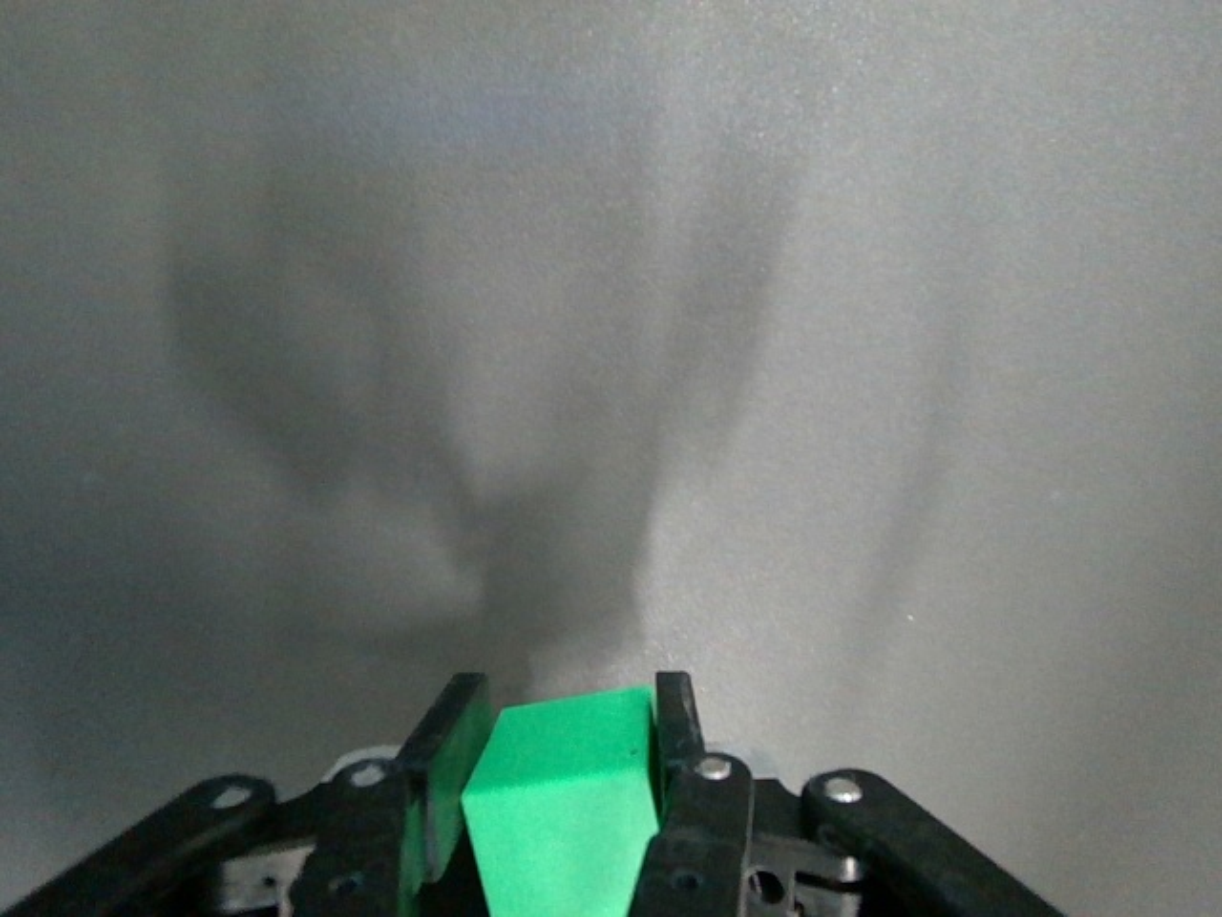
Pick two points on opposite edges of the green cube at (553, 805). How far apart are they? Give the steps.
True size: about 3.4 cm
Edge pixels: (465, 809), (653, 801)
Size in the image = sqrt((653 - 465)^2 + (809 - 801)^2) = 188 px
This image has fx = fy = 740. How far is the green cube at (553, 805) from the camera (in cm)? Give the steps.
Distance from the camera = focal length * true size / size in the image = 740 * 3.4 / 188 = 13.4 cm
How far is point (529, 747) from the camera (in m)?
0.14
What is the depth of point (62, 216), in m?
0.17
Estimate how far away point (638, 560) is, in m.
0.19
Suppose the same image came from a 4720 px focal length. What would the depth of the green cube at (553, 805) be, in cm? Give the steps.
Distance from the camera = focal length * true size / size in the image = 4720 * 3.4 / 188 = 85.4 cm
